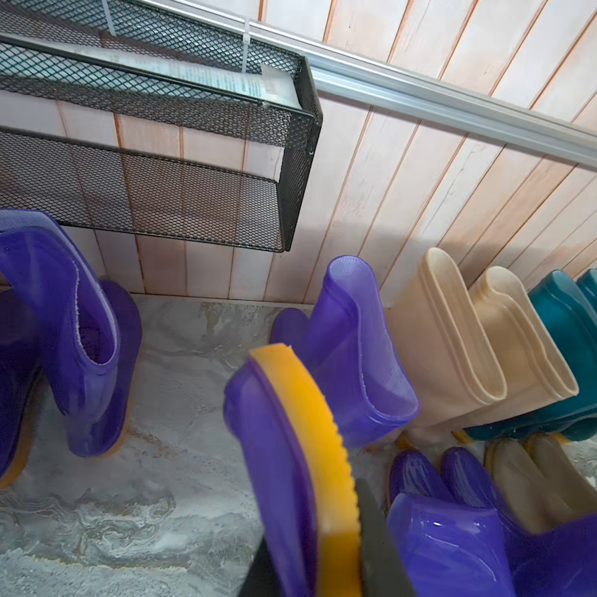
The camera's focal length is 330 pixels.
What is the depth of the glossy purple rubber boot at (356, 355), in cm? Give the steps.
Actual size ≈ 14.1 cm
Edges: (317, 300), (405, 424)
Size in the image = √((405 - 317)² + (424 - 300)²) = 152 px
Depth = focal length · actual size / size in the image = 330 · 14.1 / 152 = 30.6 cm
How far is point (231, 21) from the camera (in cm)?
29.3
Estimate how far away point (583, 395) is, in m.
0.393
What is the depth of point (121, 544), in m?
0.372
